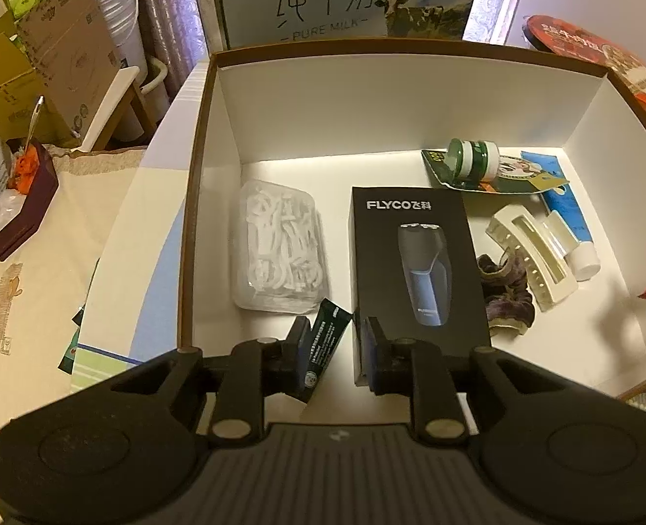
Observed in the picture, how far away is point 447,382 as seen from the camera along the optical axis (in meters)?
0.08

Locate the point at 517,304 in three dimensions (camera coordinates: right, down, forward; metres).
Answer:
(0.125, 0.029, 0.212)

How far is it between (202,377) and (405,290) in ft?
0.46

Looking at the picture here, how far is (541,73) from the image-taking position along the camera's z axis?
229 millimetres

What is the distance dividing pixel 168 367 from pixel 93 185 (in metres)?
0.74

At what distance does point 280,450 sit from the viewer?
5.7 cm

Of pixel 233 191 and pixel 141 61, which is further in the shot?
pixel 141 61

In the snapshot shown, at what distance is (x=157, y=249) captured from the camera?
27.4 cm

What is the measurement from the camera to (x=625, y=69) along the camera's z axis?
26.2cm

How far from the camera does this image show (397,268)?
215 millimetres

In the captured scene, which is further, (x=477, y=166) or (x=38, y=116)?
(x=38, y=116)

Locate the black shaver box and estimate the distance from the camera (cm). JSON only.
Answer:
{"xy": [417, 278], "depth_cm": 21.1}

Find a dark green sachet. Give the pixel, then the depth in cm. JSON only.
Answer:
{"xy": [324, 341], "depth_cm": 23.1}

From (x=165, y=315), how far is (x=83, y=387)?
3.70 inches

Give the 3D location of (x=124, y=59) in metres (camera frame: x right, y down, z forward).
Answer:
(-0.705, -0.689, 0.990)

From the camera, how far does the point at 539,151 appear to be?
1.027ft

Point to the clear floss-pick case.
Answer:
(279, 250)

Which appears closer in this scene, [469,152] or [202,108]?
[202,108]

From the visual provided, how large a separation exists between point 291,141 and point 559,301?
0.801 ft

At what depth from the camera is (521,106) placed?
263 mm
